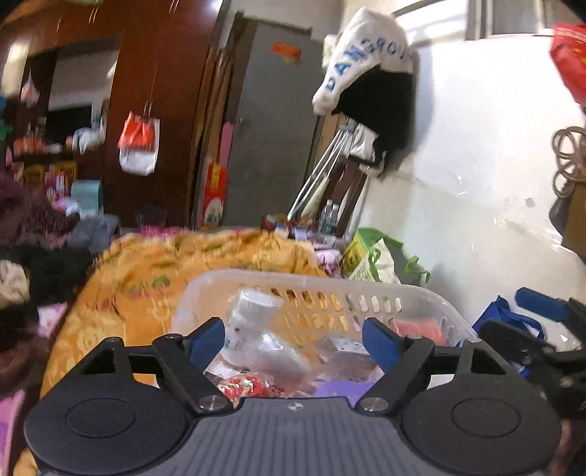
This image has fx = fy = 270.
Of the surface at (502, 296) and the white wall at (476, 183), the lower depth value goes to the surface at (502, 296).
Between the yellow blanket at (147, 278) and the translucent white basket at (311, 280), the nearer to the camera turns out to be the translucent white basket.
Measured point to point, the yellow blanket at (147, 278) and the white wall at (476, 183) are 115.7cm apart.
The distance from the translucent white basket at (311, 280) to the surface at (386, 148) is 108.4cm.
